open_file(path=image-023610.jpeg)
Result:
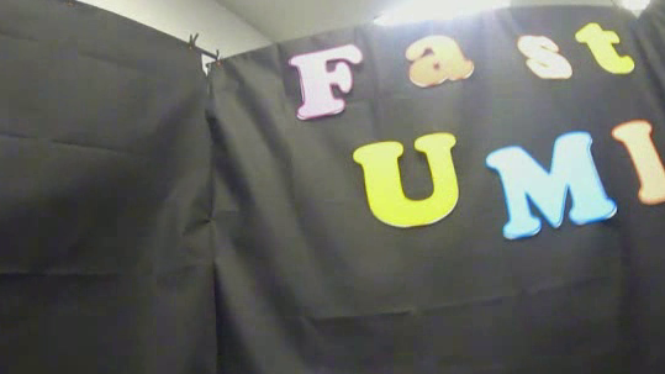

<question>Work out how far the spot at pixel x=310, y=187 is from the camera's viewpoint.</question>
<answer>1.33 m</answer>
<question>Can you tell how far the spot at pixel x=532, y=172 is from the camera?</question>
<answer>1.18 m</answer>
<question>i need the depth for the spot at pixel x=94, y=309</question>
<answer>0.80 m</answer>
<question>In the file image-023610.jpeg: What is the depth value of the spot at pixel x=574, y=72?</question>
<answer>1.27 m</answer>
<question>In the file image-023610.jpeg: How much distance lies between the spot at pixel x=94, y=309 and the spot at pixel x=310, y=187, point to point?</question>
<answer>0.79 m</answer>
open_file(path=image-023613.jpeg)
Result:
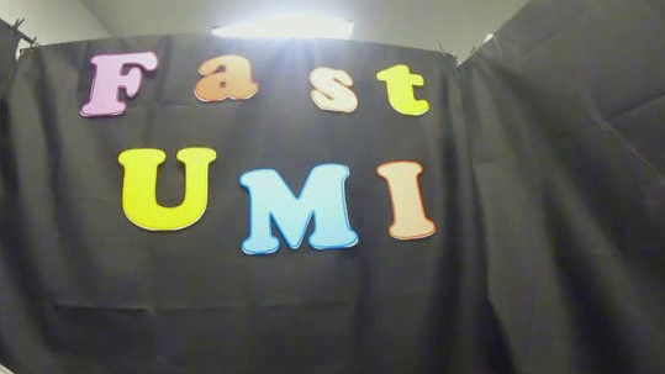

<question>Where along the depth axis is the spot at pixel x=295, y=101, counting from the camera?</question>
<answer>1.50 m</answer>
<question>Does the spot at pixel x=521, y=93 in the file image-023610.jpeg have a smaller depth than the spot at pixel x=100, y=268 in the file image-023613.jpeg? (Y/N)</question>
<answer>N</answer>
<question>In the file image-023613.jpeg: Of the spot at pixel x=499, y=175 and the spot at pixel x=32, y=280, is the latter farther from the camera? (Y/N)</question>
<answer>N</answer>
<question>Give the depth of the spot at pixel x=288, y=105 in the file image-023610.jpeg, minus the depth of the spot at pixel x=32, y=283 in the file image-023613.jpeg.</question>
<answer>0.56 m</answer>
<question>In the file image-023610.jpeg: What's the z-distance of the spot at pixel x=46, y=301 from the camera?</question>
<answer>0.69 m</answer>
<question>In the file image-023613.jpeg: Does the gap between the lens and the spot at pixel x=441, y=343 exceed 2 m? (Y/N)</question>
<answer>N</answer>
